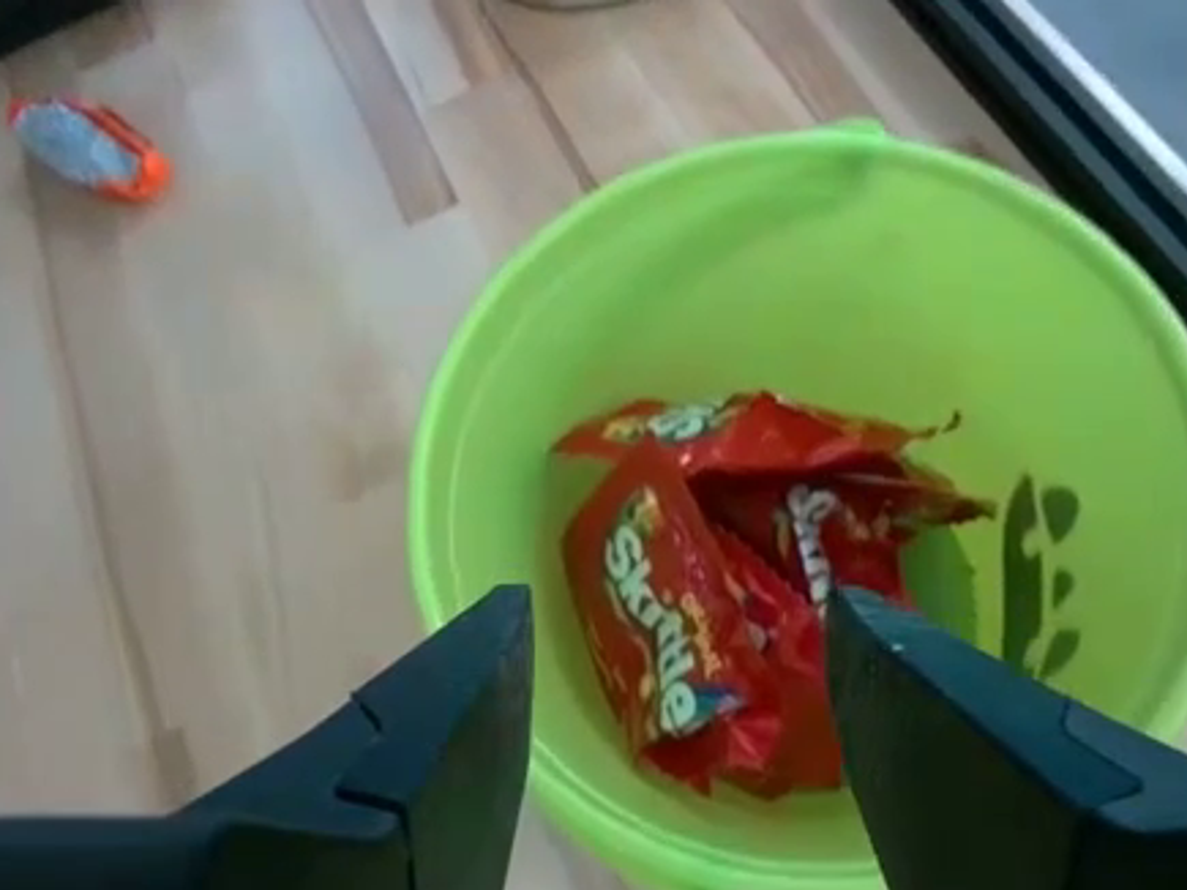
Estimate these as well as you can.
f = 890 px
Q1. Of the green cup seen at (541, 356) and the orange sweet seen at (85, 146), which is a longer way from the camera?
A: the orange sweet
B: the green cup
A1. A

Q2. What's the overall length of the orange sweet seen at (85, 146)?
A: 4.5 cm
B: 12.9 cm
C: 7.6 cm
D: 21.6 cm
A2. C

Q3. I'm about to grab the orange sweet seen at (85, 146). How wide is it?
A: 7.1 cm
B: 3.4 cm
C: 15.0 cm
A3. B

